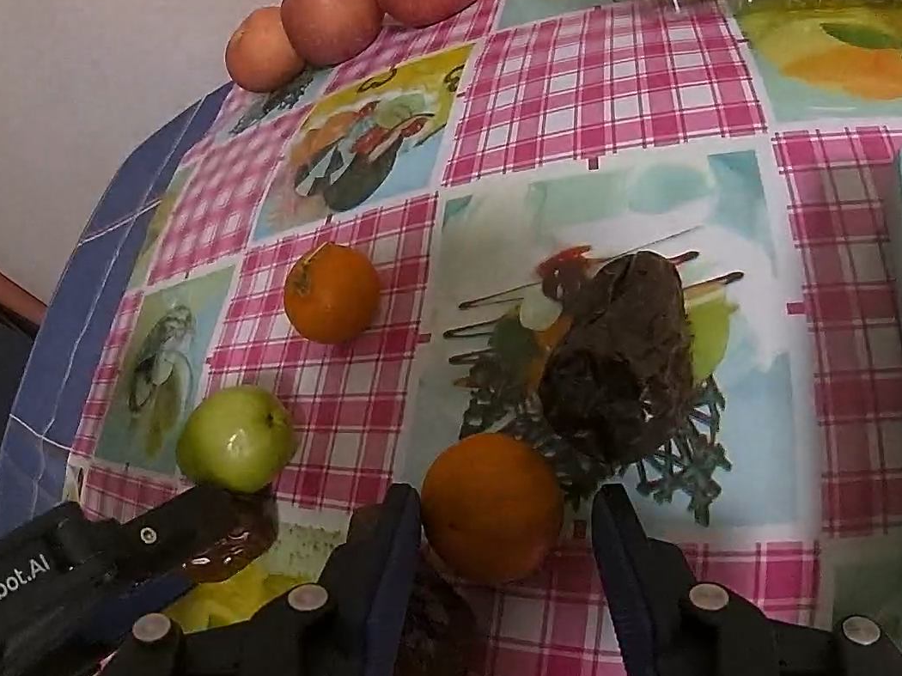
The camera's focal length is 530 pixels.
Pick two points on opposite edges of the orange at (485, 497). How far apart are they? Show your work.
Physical span ≈ 3.5 cm
Edge pixels: (457, 442), (525, 576)
Apparent span = √((525 − 457)² + (576 − 442)²) = 150 px
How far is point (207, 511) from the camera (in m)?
0.149
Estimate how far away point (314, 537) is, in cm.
16.2
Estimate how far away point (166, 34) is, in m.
0.374
